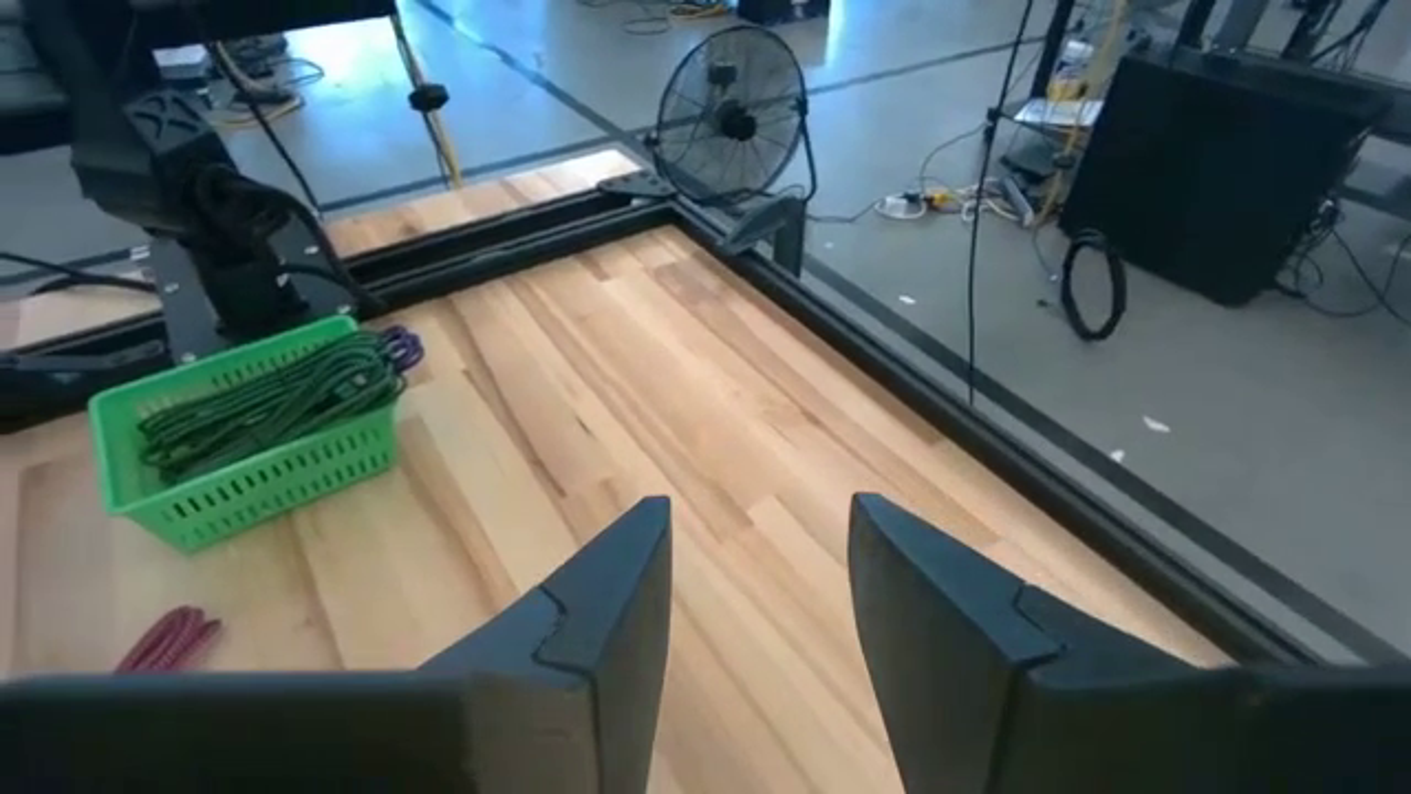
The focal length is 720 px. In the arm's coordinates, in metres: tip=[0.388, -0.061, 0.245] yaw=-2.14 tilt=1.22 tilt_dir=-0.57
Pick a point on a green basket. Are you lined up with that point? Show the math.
Green basket: pixel (199, 510)
Going straight down, the gripper lands: below the image
Gap right in the image ≈ -0.285 m
Gap up in the image ≈ 0.183 m
Image right, in the arm's axes = (cos(yaw), sin(yaw)) = (cos(-2.14), sin(-2.14)) = (-0.539, -0.842)
Image up, in the arm's axes = (-sin(yaw), cos(yaw)) = (0.842, -0.539)
Move = gap right · image right + gap up · image up = -0.285 · (-0.539, -0.842) + 0.183 · (0.842, -0.539) = (0.308, 0.141) m
Goal = tip + move = (0.388, -0.061) + (0.308, 0.141) = (0.696, 0.080) m
Length of the move = √(0.308² + 0.141²) = 0.339 m
Lined up (within 0.02 m)? 0.339 ≥ 0.02, so no
